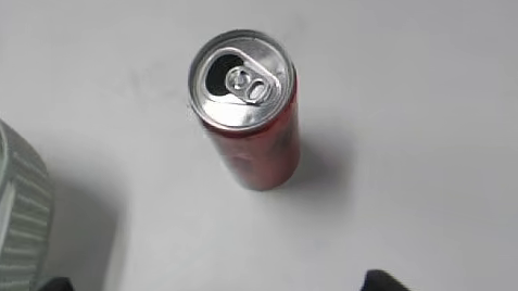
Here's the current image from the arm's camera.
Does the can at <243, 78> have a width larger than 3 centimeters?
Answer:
Yes.
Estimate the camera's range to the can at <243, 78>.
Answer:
About 268 millimeters.
